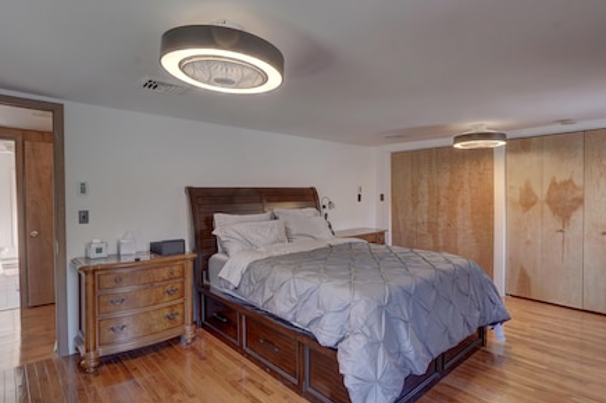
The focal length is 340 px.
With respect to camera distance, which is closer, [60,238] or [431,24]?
[431,24]

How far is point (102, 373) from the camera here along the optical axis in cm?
288

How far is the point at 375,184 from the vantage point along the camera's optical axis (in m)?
6.17

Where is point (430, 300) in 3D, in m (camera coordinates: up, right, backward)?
(-0.70, 0.91, -2.30)

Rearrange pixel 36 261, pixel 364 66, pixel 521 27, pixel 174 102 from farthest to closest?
pixel 36 261
pixel 174 102
pixel 364 66
pixel 521 27

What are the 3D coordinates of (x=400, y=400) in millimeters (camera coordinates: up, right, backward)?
(-1332, 667, -2191)

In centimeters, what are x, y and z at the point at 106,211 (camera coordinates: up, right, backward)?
(-10, -187, -348)

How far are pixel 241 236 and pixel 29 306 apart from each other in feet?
10.1

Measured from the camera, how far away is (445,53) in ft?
6.48

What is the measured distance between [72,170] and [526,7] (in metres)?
3.65

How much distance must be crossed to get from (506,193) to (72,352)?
5223mm

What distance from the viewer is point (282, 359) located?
8.53ft

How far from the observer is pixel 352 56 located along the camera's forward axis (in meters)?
2.07

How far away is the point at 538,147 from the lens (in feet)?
13.4

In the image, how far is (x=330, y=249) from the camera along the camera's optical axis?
11.7 ft

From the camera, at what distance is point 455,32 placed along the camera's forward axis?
1.72 m

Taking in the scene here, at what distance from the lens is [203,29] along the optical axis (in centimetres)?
152

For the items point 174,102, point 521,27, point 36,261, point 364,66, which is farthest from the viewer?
point 36,261

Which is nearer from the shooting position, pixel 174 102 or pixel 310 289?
pixel 310 289

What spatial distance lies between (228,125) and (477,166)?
3499mm

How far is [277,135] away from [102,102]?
2035 mm

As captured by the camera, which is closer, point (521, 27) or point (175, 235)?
point (521, 27)

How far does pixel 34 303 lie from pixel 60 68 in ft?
11.6
